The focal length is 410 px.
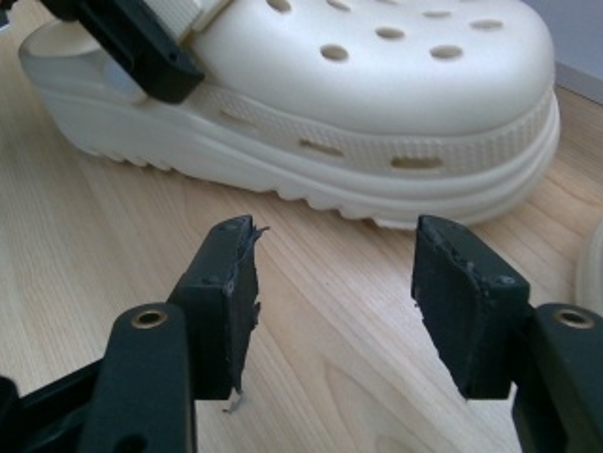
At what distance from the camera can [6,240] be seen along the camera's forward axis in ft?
0.756

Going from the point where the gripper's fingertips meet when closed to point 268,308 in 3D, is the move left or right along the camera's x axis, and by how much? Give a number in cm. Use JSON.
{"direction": "left", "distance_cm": 2.3}

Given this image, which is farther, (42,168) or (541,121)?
(42,168)

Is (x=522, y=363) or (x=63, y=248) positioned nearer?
(x=522, y=363)

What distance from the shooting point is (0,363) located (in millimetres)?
190

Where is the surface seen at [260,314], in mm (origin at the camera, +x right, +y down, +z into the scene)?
(-17, 38, 175)

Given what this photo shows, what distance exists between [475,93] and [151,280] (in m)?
0.159

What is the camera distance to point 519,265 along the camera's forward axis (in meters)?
0.163

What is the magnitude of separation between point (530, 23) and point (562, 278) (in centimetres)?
9.4

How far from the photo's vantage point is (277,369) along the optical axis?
0.162 meters

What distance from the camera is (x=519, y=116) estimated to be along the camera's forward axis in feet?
0.451

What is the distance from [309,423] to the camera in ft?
0.491

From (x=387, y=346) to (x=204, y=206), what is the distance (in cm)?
11.5

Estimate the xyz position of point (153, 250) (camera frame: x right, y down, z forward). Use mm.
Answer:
(-74, 12, 205)

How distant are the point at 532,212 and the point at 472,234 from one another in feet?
0.327

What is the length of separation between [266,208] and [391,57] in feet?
0.312

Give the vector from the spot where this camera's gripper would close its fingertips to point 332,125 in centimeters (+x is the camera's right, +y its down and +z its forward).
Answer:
(0.2, -4.4, 3.4)

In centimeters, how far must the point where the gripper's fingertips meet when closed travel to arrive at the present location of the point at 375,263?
6.9

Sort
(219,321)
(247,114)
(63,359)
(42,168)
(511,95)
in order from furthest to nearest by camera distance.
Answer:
1. (42,168)
2. (63,359)
3. (247,114)
4. (511,95)
5. (219,321)

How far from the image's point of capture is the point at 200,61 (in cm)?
15.2

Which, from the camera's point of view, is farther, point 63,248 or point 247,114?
point 63,248

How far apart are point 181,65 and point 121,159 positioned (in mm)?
112

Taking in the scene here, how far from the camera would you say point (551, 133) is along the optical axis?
0.156m

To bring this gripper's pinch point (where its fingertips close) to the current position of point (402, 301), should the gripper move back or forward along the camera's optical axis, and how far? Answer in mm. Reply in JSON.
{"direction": "forward", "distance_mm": 54}

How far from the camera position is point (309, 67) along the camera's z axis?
0.453 ft

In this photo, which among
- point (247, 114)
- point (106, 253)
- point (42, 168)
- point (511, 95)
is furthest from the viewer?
point (42, 168)

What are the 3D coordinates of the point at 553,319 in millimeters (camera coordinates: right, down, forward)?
(43, 16, 69)
